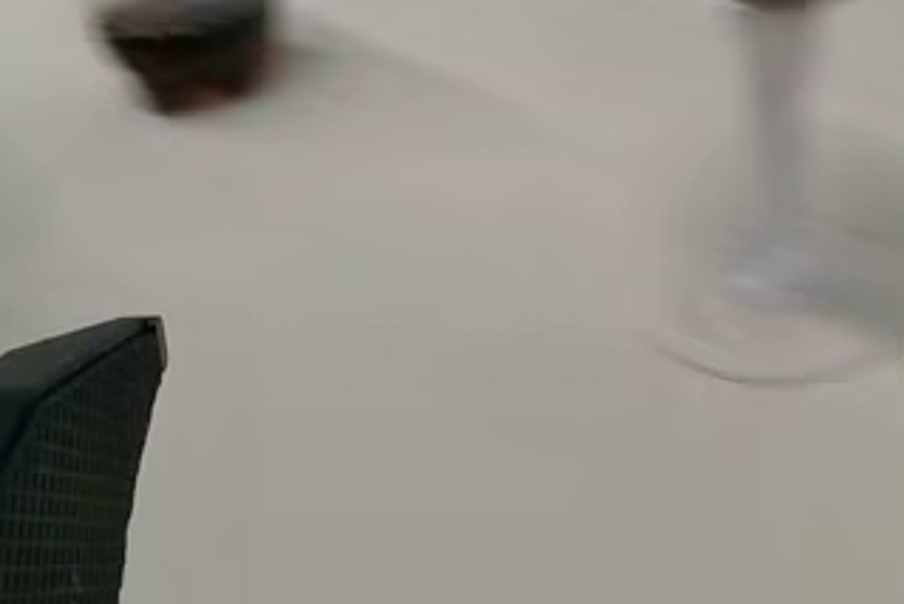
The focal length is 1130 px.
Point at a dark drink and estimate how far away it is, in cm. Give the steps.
Position in the image: (194, 41)
Edges: (129, 67), (271, 20)
Size in pixels = √((271 − 129)² + (67 − 20)²) = 150 px
True size ≈ 5.2 cm
Depth = focal length × true size / size in pixels = 1130 × 5.2 / 150 = 39.2 cm
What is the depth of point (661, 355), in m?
0.272
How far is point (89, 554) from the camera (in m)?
0.081
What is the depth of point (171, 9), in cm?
38.0
